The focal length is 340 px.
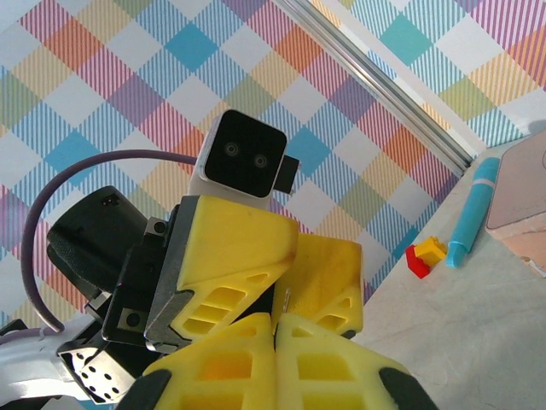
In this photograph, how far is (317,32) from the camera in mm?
792

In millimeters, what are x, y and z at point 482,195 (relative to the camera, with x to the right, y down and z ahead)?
(361, -19, 562)

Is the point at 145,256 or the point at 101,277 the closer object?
the point at 145,256

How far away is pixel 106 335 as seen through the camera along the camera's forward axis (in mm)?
145

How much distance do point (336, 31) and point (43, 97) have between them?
662 mm

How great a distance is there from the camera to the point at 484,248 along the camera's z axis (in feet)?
1.659

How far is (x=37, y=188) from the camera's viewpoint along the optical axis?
676 mm

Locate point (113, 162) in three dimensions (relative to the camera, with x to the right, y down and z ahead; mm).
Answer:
(-328, -91, 702)

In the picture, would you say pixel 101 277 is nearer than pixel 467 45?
Yes

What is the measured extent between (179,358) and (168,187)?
2.230 feet

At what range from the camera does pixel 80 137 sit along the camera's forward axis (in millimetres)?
697

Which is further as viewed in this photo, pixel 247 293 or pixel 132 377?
pixel 132 377

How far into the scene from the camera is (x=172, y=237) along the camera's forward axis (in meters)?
0.133

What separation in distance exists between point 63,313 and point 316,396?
0.751 m

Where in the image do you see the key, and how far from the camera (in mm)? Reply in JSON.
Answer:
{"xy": [287, 299], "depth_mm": 135}

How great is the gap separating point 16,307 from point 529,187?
0.868 m

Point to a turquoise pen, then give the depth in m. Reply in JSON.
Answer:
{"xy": [473, 213], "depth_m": 0.545}

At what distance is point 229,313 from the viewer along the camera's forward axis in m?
0.115

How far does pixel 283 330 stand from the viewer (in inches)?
3.13
